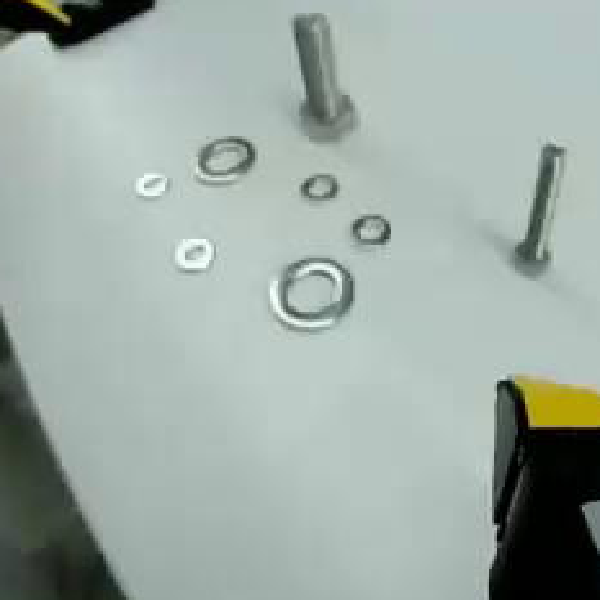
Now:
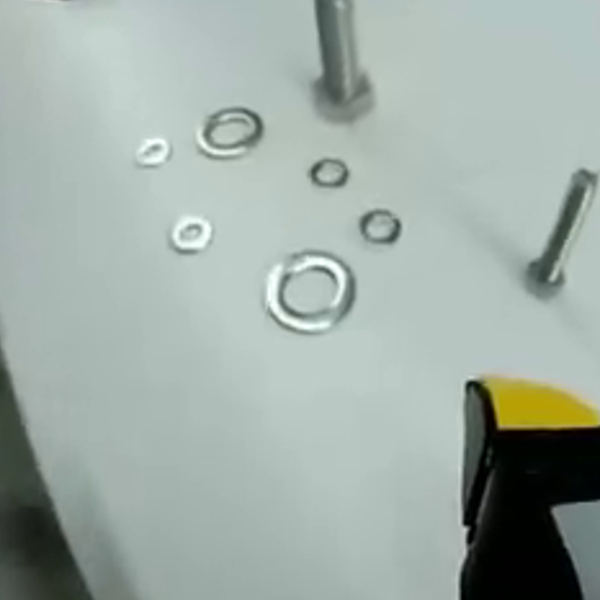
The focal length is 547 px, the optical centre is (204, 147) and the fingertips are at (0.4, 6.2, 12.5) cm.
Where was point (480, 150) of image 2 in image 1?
[458, 151]
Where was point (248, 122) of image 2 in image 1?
[240, 149]
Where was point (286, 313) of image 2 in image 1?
[290, 315]
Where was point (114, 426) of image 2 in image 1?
[135, 441]
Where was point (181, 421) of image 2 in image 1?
[198, 426]
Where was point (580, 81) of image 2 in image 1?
[550, 78]
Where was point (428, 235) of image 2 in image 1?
[416, 233]
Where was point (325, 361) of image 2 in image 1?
[330, 360]
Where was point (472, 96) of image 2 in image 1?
[448, 104]
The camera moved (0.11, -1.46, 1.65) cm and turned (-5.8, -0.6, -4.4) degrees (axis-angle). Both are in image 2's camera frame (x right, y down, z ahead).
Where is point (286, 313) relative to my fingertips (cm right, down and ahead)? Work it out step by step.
Match in image 1: (290, 315)
Lens distortion: small
Corrected for the turn = (290, 315) rotated by (5.8, 0.6, 4.4) degrees = (283, 262)
Disparity in y = 262 - 313 = -51 px
Pixels from centre = 262 - 147 = 115 px
Depth = (focal length * move down - pixels from centre * move ahead) / disparity = (547 * (-1.46) - 115 * 1.65) / (-51) = (-798.62 - 189.75) / (-51) = -988.37 / (-51) = 19.4 cm
Right of the camera ≈ 3.0 cm
Down from the camera ≈ 6.1 cm
From the fingertips = (right, down, depth) - fingertips = (3.0, 6.1, 19.4) - (0.4, 6.2, 12.5) = (2.6, -0.1, 6.9) cm
Between the fingers? no
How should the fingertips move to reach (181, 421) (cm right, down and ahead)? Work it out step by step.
Match in image 1: (198, 426)
Lens distortion: significant, but it mostly cancels in the depth
Corrected for the turn = (198, 426) rotated by (5.8, 0.6, 4.4) degrees = (185, 358)
Disparity in y = 358 - 421 = -63 px
Pixels from centre = 358 - 147 = 211 px
Depth = (focal length * move down - pixels from centre * move ahead) / disparity = (547 * (-1.46) - 211 * 1.65) / (-63) = (-798.62 - 348.15) / (-63) = -1146.77 / (-63) = 18.2 cm
Right of the camera ≈ -0.8 cm
Down from the camera ≈ 9.9 cm
From the fingertips = (right, down, depth) - fingertips = (-0.8, 9.9, 18.2) - (0.4, 6.2, 12.5) = (-1.2, 3.7, 5.7) cm
Between the fingers? no
